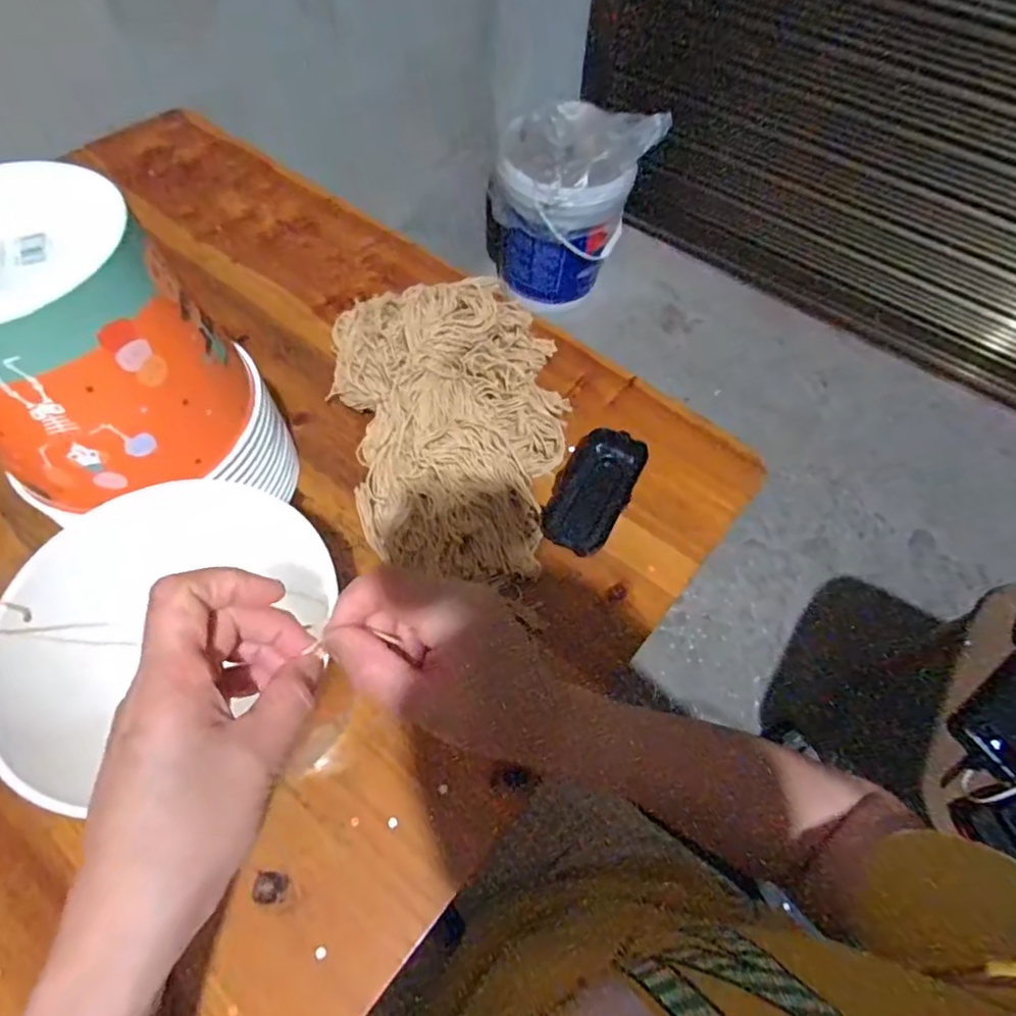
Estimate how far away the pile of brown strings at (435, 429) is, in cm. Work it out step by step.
Edges: (460, 279), (462, 579)
Real size ≈ 25.1 cm
Size in the image = √((462 - 460)² + (579 - 279)²) = 300 px
Focal length ≈ 580 px
Depth = focal length · real size / size in the image = 580 · 25.1 / 300 = 48.5 cm
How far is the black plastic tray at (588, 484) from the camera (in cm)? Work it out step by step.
Edges: (624, 431), (558, 546)
Real size ≈ 10.7 cm
Size in the image = √((624 - 558)² + (546 - 431)²) = 133 px
Depth = focal length · real size / size in the image = 580 · 10.7 / 133 = 46.7 cm
